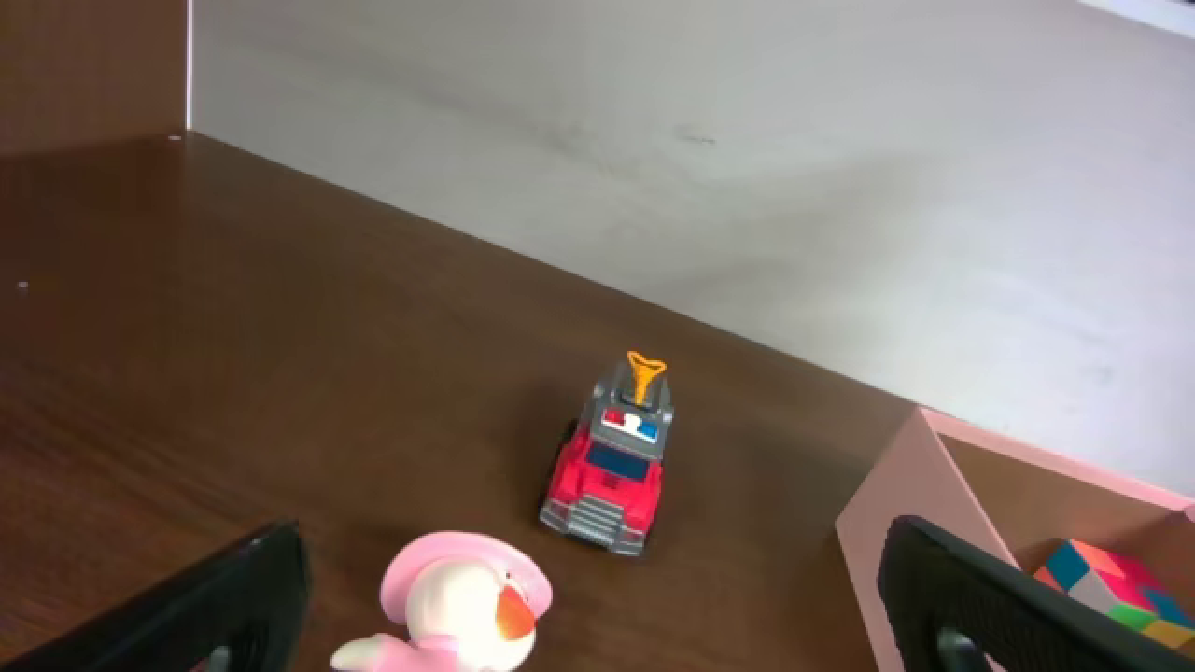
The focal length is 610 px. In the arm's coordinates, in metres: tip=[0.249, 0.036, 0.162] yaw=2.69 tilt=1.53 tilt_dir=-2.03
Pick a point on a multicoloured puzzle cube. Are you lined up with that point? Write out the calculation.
Multicoloured puzzle cube: at (1102, 577)
Going straight down, the gripper lands: below the picture
Offset right in the picture ≈ 0.354 m
Offset up in the picture ≈ 0.180 m
Picture right, in the arm's axes = (cos(yaw), sin(yaw)) = (cos(2.69), sin(2.69)) = (-0.900, 0.436)
Picture up, in the arm's axes = (-sin(yaw), cos(yaw)) = (-0.436, -0.900)
Move = offset right × picture right + offset up × picture up = 0.354 × (-0.900, 0.436) + 0.180 × (-0.436, -0.900) = (-0.397, -0.008) m
New position = tip + move = (0.249, 0.036) + (-0.397, -0.008) = (-0.148, 0.028) m
Distance to move = √((-0.397)² + (-0.008)²) = 0.397 m
Lined up (within 0.02 m)? 0.397 ≥ 0.02, so no
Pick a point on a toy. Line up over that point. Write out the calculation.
Toy: at (607, 475)
Going straight down, the gripper lands: below the picture
Offset right in the picture ≈ 0.046 m
Offset up in the picture ≈ 0.173 m
Picture right, in the arm's axes = (cos(yaw), sin(yaw)) = (cos(2.69), sin(2.69)) = (-0.900, 0.436)
Picture up, in the arm's axes = (-sin(yaw), cos(yaw)) = (-0.436, -0.900)
Move = offset right × picture right + offset up × picture up = 0.046 × (-0.900, 0.436) + 0.173 × (-0.436, -0.900) = (-0.117, -0.136) m
New position = tip + move = (0.249, 0.036) + (-0.117, -0.136) = (0.132, -0.100) m
Distance to move = √((-0.117)² + (-0.136)²) = 0.179 m
Lined up before moving (within 0.02 m)? 0.179 ≥ 0.02, so no
